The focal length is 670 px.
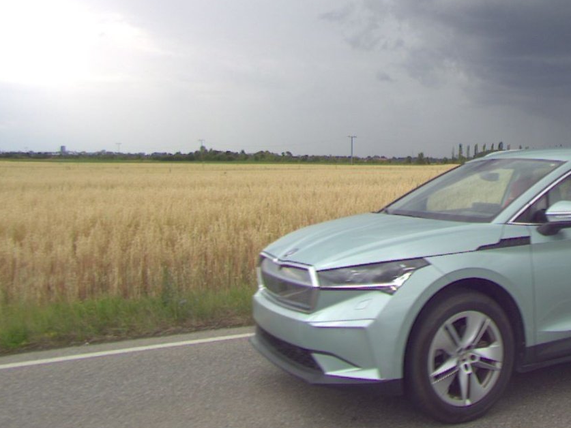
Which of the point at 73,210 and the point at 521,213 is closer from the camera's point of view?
the point at 521,213

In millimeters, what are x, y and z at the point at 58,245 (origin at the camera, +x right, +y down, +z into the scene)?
(-2450, 300, 8249)

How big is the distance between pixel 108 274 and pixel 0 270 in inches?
40.2

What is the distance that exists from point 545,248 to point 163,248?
5452 millimetres

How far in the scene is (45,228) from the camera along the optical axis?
897cm

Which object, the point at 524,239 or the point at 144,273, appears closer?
the point at 524,239

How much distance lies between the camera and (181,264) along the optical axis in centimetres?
798

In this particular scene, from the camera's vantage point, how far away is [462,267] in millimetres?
4224

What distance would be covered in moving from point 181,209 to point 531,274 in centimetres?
619

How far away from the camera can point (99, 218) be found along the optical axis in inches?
351

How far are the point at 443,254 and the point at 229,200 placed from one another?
6866mm

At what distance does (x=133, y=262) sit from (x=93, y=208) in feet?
4.38

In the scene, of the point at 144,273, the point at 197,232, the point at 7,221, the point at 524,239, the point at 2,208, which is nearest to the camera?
the point at 524,239

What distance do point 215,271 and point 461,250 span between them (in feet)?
15.8

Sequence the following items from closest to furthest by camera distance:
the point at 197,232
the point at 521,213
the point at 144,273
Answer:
the point at 521,213
the point at 144,273
the point at 197,232

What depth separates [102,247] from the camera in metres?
8.83

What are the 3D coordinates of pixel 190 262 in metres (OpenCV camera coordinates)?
(-1.07, 0.54, 8.50)

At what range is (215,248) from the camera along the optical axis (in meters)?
8.40

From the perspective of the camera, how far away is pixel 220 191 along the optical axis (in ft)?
38.6

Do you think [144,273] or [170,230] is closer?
[144,273]

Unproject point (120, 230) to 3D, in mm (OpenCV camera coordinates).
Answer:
(-1949, 167, 8904)

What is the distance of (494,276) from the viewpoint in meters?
4.02

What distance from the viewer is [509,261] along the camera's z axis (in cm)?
423
